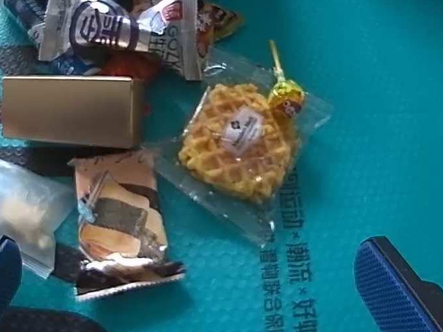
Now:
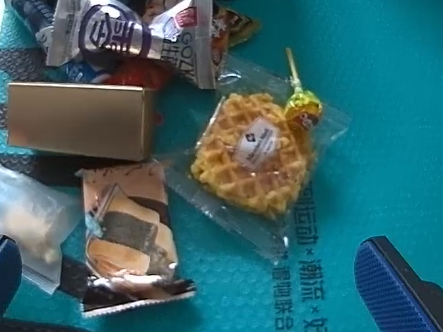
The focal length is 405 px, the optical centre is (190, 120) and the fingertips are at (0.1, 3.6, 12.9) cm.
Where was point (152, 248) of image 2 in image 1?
[143, 232]
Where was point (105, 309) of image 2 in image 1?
[98, 292]
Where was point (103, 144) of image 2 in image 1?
[94, 134]
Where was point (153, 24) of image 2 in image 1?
[141, 19]
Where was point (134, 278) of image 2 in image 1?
[126, 261]
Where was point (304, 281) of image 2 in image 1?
[291, 263]
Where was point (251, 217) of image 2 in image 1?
[238, 202]
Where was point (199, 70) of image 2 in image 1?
[185, 61]
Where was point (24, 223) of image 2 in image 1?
[18, 212]
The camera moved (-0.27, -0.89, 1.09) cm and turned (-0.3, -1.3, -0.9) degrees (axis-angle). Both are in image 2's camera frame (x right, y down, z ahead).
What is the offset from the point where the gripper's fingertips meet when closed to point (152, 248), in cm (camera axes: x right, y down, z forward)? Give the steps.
In image 1: (143, 232)
Lens distortion: too large to triangulate
Depth ≈ 23.2 cm
Right of the camera ≈ -2.2 cm
Down from the camera ≈ 7.7 cm
From the fingertips = (right, down, depth) - fingertips = (-2.2, 7.7, 23.2) - (0.1, 3.6, 12.9) = (-2.3, 4.1, 10.3) cm
Between the fingers? no
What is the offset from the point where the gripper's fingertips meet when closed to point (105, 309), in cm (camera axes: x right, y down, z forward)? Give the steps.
In image 1: (98, 292)
Lens distortion: too large to triangulate
Depth ≈ 21.3 cm
Right of the camera ≈ -4.9 cm
Down from the camera ≈ 11.0 cm
From the fingertips = (right, down, depth) - fingertips = (-4.9, 11.0, 21.3) - (0.1, 3.6, 12.9) = (-5.0, 7.4, 8.4) cm
Between the fingers? no
